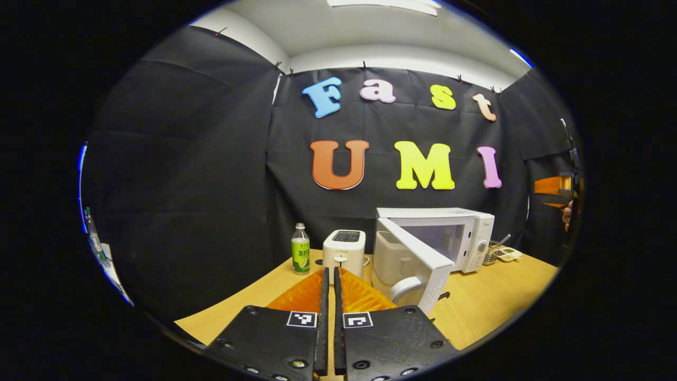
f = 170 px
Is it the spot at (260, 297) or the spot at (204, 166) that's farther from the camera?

the spot at (204, 166)

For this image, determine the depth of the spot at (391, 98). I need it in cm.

approx. 86.2 centimeters

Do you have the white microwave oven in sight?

yes

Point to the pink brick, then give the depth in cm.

I can't see the pink brick here.

